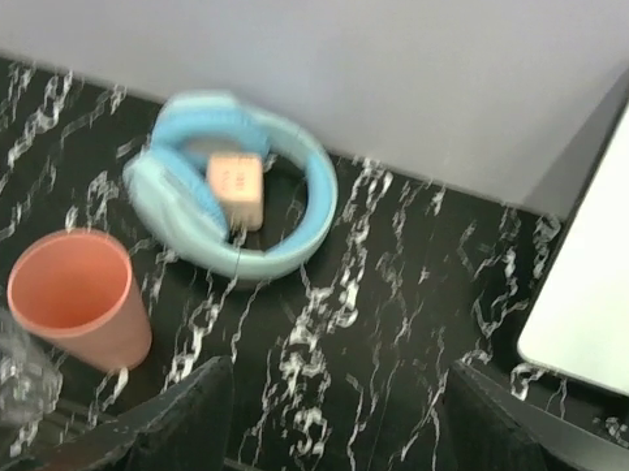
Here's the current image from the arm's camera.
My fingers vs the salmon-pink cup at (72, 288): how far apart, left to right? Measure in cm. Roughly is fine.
22 cm to the left
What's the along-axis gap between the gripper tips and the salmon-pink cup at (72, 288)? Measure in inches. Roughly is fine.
8 in
